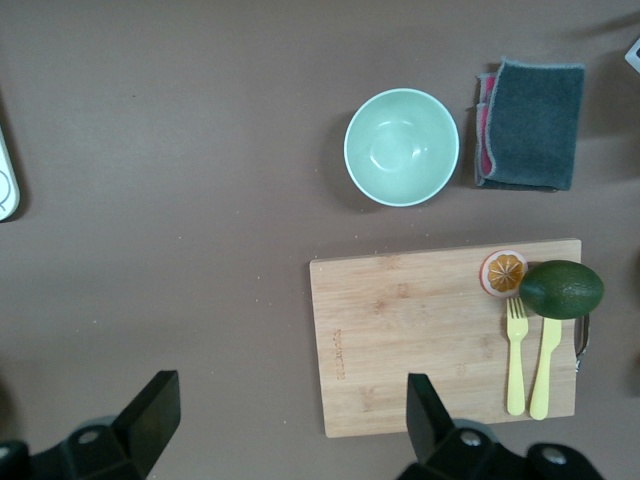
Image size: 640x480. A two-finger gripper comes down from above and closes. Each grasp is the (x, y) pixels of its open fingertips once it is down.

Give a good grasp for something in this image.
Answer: [[555, 322], [560, 251]]

